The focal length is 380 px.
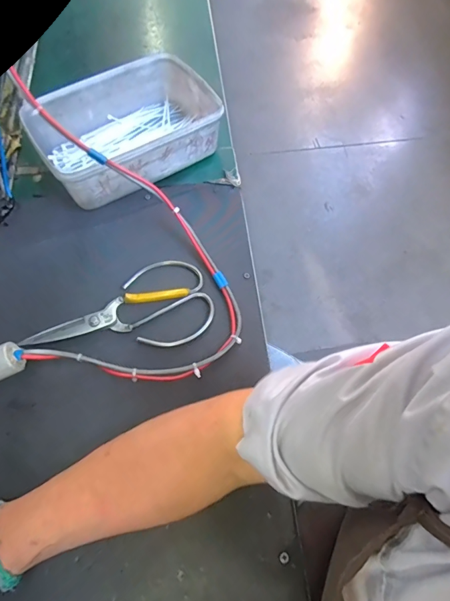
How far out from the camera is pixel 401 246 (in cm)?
134.7

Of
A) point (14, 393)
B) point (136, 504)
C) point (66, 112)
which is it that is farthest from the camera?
point (66, 112)

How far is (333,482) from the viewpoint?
0.220m

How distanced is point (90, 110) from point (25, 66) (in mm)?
215

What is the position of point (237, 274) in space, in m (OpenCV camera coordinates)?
(0.015, -0.030, 0.445)

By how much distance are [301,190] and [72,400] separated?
125.6 cm

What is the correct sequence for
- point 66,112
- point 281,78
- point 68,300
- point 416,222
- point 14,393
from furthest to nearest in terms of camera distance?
point 281,78, point 416,222, point 66,112, point 68,300, point 14,393

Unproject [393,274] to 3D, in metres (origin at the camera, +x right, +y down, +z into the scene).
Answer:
(0.567, -0.086, 1.290)

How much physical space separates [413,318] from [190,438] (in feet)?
3.649

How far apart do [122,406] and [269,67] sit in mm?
1958

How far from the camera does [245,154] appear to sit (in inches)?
61.33

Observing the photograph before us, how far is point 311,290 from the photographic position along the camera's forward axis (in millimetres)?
1256

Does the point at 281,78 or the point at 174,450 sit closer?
the point at 174,450

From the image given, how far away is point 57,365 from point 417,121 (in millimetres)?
1802

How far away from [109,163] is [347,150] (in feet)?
4.626

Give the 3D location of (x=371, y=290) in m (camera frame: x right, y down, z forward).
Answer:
(0.486, -0.034, 1.273)

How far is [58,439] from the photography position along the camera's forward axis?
36.4 cm

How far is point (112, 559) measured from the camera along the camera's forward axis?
0.320m

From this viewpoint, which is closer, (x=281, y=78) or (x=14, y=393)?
(x=14, y=393)

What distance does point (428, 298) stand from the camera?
4.098 feet

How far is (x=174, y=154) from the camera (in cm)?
48.3

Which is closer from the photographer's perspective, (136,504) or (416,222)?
(136,504)

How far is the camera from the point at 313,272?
1.295m
